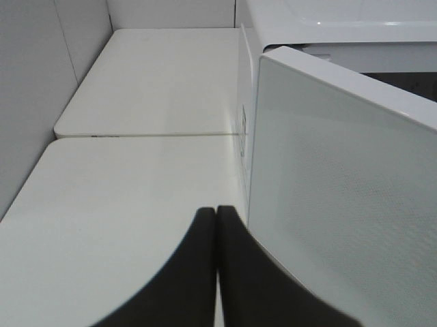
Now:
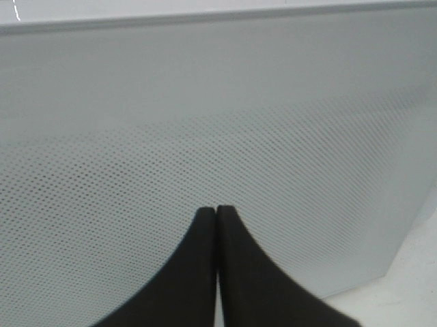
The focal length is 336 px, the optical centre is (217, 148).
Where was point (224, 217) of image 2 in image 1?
on the gripper
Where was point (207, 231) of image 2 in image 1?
on the gripper
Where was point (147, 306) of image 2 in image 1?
on the gripper
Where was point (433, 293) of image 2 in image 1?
out of view
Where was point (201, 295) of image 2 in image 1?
on the gripper
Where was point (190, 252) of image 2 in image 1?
on the gripper
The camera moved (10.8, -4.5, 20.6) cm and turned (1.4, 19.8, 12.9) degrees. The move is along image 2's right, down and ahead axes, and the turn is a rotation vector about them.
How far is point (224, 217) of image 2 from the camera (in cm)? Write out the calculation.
Match in image 1: it moves with the camera, so can't triangulate
Depth by eye ≈ 10.6 cm
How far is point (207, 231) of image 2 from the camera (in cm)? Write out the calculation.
Match in image 1: it moves with the camera, so can't triangulate
Depth by eye ≈ 9.7 cm
